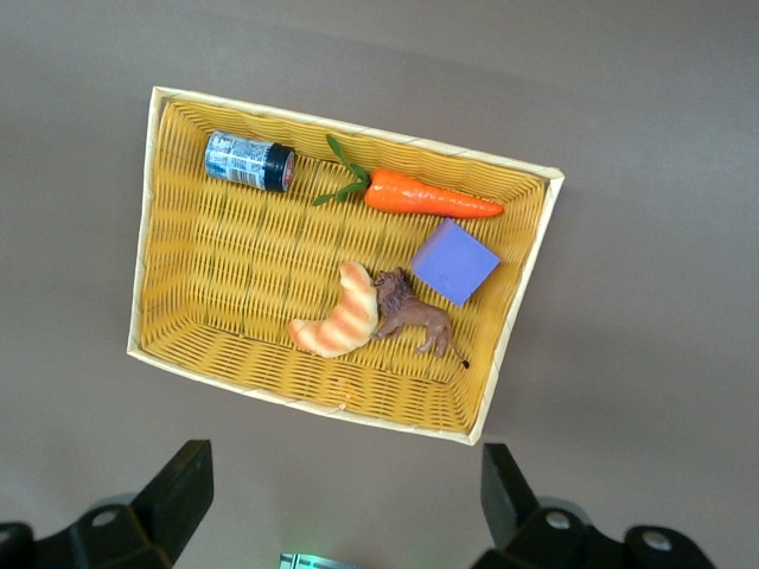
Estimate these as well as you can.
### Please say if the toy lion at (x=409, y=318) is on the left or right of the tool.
Right

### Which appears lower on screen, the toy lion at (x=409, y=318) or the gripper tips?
The gripper tips

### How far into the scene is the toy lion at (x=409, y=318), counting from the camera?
492 millimeters

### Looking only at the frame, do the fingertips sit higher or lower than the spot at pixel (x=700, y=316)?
Lower

